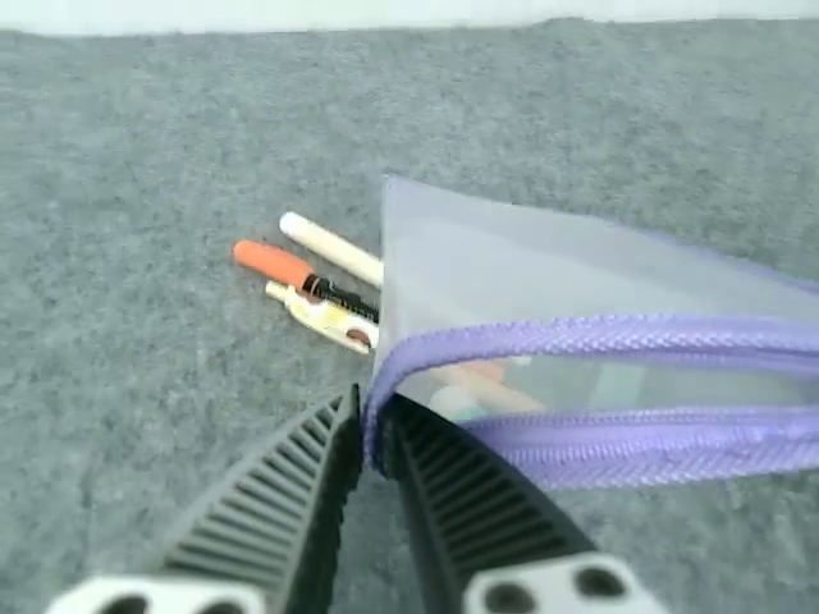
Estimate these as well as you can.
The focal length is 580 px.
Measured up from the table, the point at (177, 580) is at 0.13 m.
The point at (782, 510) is 0.00 m above the table.
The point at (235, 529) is 0.12 m above the table.
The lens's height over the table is 0.21 m.
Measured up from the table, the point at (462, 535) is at 0.13 m.
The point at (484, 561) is 0.13 m above the table.
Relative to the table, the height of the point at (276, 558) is 0.13 m.
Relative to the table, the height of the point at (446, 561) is 0.13 m.
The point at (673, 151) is 0.00 m above the table.
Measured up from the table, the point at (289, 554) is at 0.13 m.
